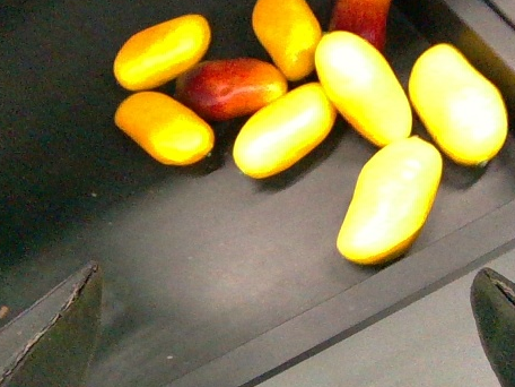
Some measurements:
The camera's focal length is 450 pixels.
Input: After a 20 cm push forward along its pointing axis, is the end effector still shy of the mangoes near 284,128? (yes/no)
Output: yes
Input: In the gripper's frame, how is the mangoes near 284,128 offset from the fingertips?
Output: right 2.1 cm, down 9.0 cm, forward 29.2 cm
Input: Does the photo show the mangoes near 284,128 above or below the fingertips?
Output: above
